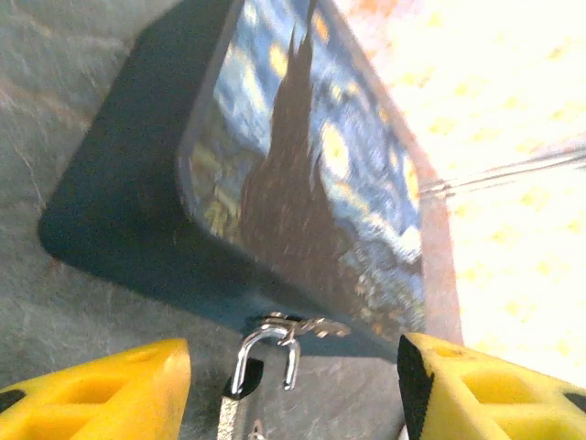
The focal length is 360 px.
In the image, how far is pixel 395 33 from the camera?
477 millimetres

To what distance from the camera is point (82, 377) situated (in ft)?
0.239

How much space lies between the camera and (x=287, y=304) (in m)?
0.122

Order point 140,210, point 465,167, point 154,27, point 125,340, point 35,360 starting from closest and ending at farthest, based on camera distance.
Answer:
point 140,210 → point 35,360 → point 125,340 → point 154,27 → point 465,167

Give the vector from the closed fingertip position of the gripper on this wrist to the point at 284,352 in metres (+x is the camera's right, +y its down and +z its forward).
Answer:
(-0.004, 0.043, 0.118)

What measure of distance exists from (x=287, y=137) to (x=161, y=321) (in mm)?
93

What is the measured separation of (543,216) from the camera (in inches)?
27.38

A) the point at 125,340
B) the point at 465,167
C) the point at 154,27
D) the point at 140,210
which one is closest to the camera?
the point at 140,210

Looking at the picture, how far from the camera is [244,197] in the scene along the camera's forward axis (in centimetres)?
9.0

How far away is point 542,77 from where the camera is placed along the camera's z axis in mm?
533

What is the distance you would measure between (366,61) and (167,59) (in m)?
0.402

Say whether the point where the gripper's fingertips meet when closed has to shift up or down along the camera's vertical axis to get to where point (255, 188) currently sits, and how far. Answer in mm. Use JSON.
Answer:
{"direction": "up", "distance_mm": 43}

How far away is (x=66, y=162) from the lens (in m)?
0.128

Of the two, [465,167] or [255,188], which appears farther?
[465,167]

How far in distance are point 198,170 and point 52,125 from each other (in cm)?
8.3

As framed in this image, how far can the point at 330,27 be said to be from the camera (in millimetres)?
158

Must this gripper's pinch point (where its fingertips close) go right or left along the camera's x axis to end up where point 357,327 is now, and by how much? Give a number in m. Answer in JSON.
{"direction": "right", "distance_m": 0.024}

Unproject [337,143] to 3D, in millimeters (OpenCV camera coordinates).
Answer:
(19, -30, 142)

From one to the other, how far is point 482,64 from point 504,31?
53 mm

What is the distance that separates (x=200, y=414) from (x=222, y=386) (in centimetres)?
1.6

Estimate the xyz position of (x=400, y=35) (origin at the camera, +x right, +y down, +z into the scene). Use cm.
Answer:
(15.0, -24.9, 47.9)

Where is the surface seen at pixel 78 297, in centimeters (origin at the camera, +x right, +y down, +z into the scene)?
(-7.3, 2.6, 12.4)

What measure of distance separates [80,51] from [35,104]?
32 millimetres

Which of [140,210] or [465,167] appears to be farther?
[465,167]

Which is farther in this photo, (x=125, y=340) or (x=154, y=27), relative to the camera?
(x=154, y=27)

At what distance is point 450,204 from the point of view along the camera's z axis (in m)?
0.812

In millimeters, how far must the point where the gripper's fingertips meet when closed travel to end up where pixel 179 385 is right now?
29
